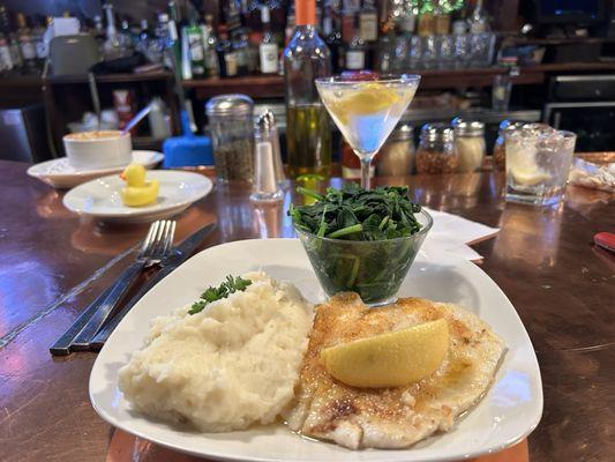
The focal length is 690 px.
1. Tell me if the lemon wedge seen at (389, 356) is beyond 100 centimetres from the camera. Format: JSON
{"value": false}
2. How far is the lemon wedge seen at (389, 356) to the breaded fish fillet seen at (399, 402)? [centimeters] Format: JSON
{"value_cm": 2.7}
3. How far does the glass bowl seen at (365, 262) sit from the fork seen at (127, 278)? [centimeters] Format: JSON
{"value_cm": 18.9}
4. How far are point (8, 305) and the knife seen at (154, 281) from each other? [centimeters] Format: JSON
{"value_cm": 11.1}
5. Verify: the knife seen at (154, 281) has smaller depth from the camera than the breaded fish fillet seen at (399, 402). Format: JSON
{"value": false}
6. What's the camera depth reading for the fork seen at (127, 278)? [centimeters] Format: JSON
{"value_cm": 54.4}
